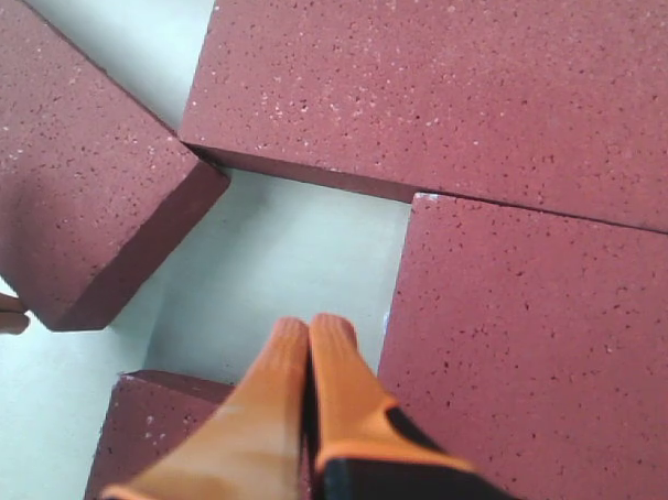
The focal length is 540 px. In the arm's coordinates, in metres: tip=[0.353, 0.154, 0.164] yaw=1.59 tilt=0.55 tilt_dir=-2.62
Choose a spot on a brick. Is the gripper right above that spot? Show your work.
Brick: at (84, 192)
Going straight down, the gripper lands at: (389, 316)
Gap right in the image ≈ -0.167 m
Gap up in the image ≈ 0.062 m
Image right, in the arm's axes = (cos(yaw), sin(yaw)) = (cos(1.59), sin(1.59)) = (-0.019, 1.000)
Image up, in the arm's axes = (-sin(yaw), cos(yaw)) = (-1.000, -0.019)
Move = gap right × image right + gap up × image up = -0.167 × (-0.019, 1.000) + 0.062 × (-1.000, -0.019) = (-0.059, -0.168) m
Target = tip + move = (0.353, 0.154) + (-0.059, -0.168) = (0.294, -0.014) m
Length of the move = √((-0.059)² + (-0.168)²) = 0.178 m
Lined up (within 0.02 m)? 0.178 ≥ 0.02, so no
